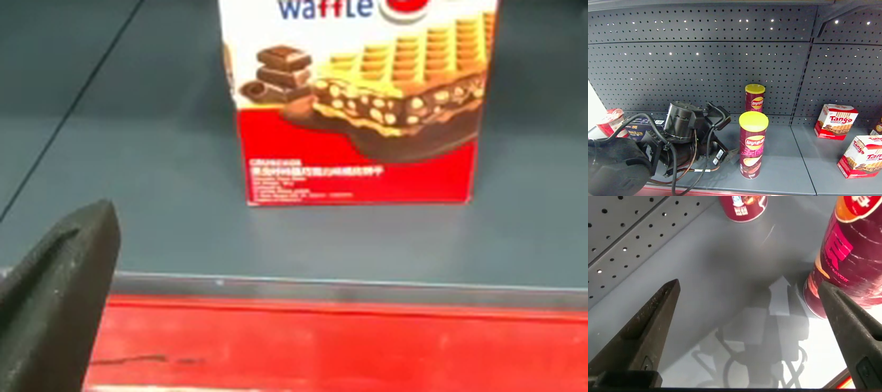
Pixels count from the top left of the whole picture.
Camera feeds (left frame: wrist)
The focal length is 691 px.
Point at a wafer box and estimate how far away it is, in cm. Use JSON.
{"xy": [360, 39], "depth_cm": 24.1}
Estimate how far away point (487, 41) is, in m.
0.24
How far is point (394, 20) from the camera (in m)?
0.24
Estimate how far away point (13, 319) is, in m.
0.09
